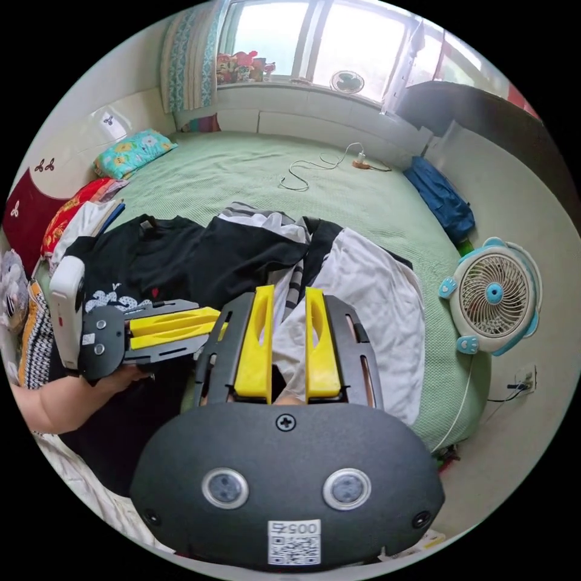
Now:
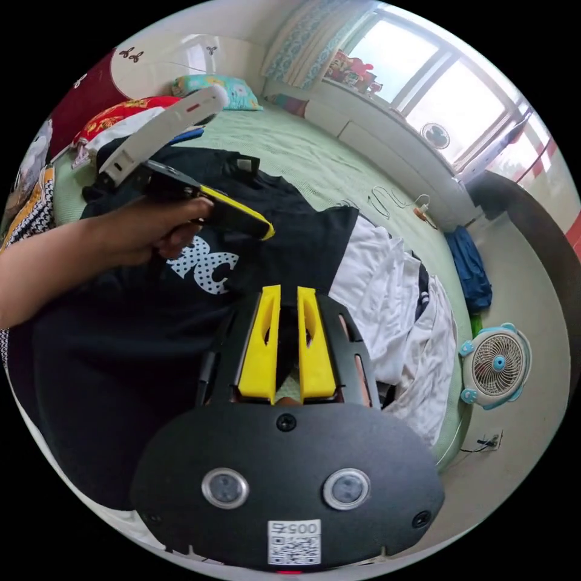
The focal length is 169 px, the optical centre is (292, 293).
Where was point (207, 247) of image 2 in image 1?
[135, 302]
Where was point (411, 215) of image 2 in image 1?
[347, 170]
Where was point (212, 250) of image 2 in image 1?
[137, 303]
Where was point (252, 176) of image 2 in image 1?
[154, 229]
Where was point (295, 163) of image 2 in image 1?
[196, 190]
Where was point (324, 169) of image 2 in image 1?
[228, 178]
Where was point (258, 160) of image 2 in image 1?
[151, 217]
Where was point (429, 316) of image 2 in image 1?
[324, 282]
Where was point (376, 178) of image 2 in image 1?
[299, 153]
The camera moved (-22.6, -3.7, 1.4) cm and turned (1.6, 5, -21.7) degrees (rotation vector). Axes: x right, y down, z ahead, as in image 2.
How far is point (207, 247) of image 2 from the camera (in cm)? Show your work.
In image 1: (135, 302)
Lens distortion: too large to triangulate
Depth by eye ≈ 23.5 cm
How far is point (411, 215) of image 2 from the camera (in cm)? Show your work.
In image 1: (347, 170)
Lens distortion: too large to triangulate
Depth by eye ≈ 72.6 cm
